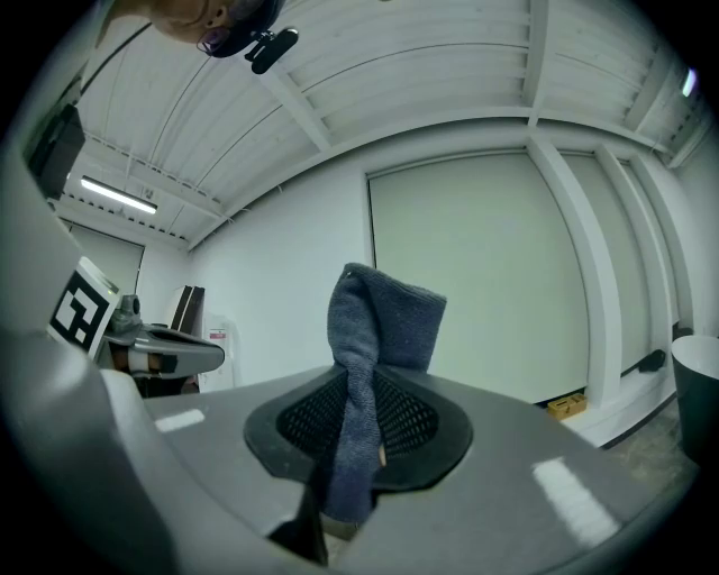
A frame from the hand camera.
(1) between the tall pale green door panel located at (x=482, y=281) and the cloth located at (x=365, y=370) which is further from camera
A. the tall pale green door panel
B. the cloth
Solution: A.
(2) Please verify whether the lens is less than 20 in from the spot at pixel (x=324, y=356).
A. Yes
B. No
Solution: B.
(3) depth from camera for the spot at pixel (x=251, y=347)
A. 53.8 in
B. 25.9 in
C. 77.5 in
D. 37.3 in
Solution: A.
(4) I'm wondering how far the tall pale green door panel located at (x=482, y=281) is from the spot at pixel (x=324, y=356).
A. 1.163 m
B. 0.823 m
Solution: A.
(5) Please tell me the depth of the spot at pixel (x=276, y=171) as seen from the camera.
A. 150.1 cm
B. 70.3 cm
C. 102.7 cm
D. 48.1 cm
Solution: A.
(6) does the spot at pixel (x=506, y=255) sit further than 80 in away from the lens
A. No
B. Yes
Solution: A.
